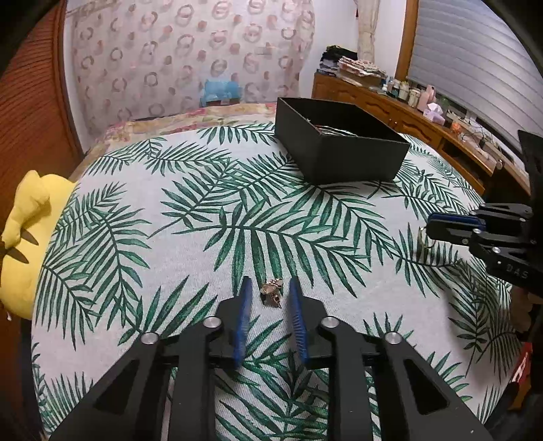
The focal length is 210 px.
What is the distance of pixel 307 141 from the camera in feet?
0.62

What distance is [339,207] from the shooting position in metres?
0.19

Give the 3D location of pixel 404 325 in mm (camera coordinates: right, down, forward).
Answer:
(96, 68, 117)

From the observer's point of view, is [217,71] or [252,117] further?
[217,71]

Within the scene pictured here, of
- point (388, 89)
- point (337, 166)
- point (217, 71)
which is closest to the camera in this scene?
point (337, 166)

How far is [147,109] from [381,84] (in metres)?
2.13

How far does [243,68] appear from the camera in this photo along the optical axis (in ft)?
4.96

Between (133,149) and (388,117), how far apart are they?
5.103 feet

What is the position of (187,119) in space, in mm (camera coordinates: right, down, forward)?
(-505, -670, 1048)

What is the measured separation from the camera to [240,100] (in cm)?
173.4

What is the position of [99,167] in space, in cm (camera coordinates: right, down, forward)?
(-24.6, -9.2, 21.2)

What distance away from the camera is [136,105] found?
1.37 meters

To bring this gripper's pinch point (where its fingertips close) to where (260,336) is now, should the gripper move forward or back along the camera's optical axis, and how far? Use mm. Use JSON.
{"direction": "back", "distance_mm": 19}

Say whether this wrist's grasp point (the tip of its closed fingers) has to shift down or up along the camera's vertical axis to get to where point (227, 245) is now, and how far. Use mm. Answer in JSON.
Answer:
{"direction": "up", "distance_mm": 24}

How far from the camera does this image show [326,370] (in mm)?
99

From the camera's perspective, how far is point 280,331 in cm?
11.5

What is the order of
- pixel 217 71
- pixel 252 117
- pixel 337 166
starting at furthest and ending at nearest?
pixel 217 71 → pixel 252 117 → pixel 337 166

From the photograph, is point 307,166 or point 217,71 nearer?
point 307,166

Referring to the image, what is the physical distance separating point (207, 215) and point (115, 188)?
0.13 m

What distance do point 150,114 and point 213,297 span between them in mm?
2107

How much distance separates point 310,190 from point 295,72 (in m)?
2.14

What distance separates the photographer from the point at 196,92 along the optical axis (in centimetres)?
154.0

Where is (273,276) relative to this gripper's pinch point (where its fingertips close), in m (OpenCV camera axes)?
(0.002, -0.004, 0.007)

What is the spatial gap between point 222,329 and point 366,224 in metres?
0.15

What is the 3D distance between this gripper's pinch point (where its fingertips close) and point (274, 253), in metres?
0.03

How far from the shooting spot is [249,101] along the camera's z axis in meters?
1.78

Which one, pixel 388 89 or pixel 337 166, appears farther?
pixel 388 89
